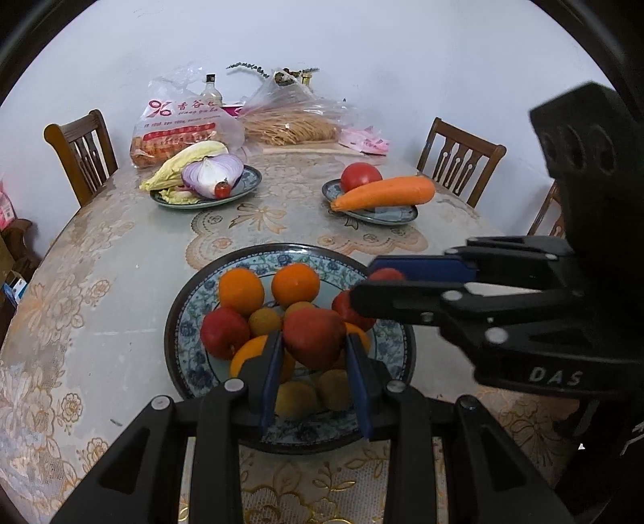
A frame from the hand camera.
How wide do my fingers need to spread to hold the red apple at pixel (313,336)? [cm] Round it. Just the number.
3
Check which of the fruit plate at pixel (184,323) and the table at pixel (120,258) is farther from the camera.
table
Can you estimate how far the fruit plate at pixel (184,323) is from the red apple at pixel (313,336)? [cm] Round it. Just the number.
10
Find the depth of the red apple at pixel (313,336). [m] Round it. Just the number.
0.11
